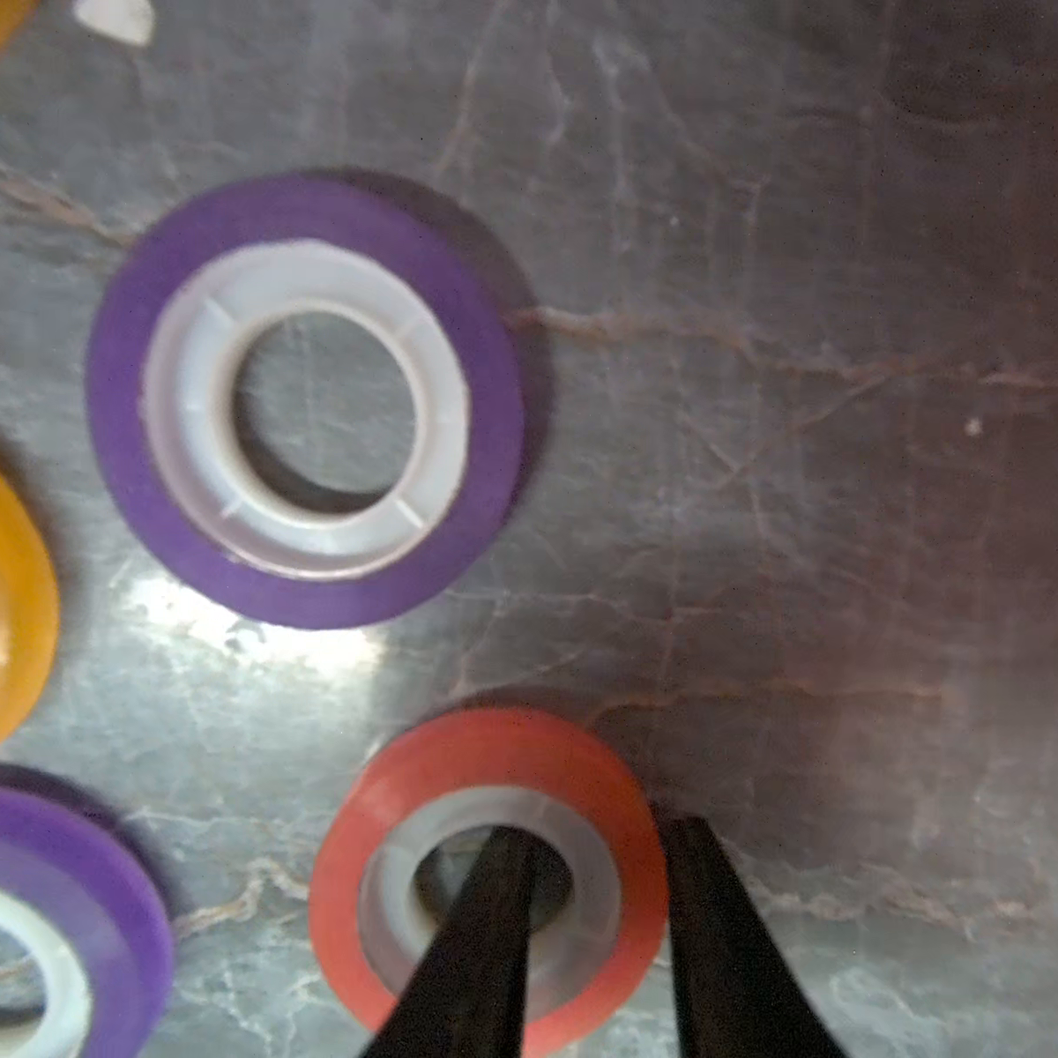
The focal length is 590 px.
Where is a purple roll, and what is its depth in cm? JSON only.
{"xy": [276, 248], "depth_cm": 7.2}
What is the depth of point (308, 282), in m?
0.073
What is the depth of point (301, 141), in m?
0.076
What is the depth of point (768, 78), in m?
0.080
